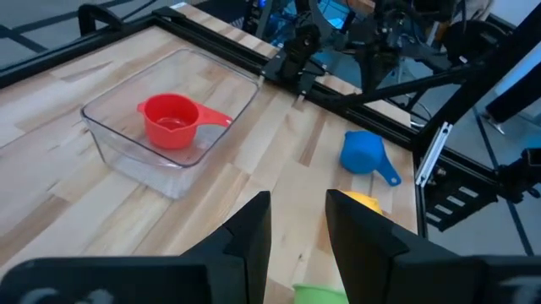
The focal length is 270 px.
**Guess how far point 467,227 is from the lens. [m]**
I'd say 1.906 m.

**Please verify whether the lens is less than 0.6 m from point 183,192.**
Yes.

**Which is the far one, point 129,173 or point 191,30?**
The more distant is point 191,30.

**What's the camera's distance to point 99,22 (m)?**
The depth is 0.600 m.

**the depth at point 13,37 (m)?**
1.771 m or so.

